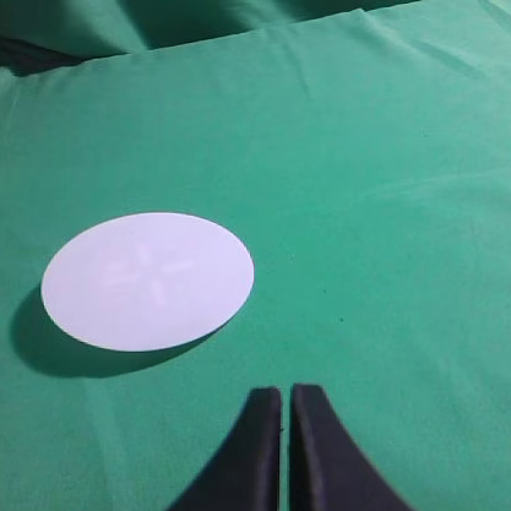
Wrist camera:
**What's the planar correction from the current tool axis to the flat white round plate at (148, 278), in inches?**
left: 3.1 inches / down: 2.1 inches

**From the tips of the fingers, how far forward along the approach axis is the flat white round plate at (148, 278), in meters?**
around 0.221 meters

